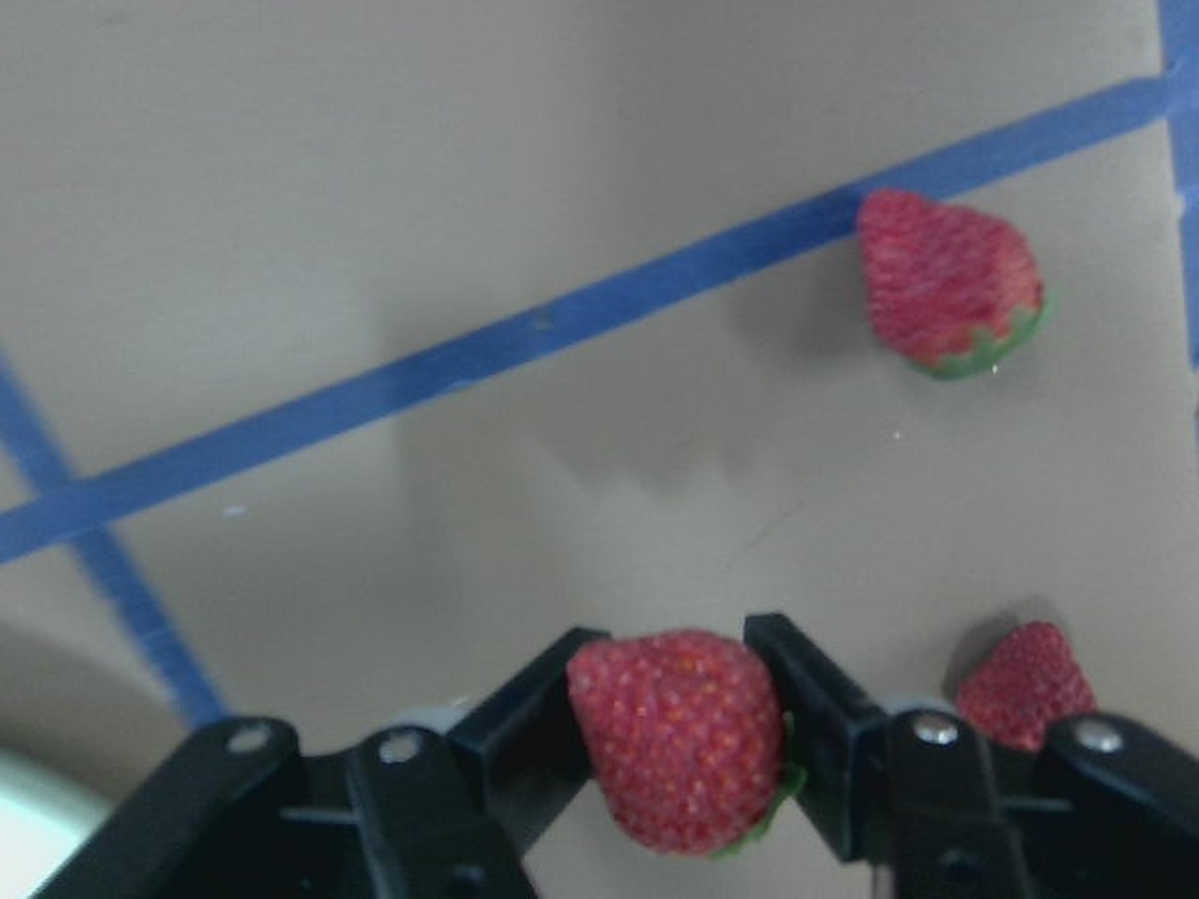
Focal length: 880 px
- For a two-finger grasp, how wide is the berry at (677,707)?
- 0.028m
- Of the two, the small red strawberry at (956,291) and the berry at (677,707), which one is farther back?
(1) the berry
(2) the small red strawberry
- 2
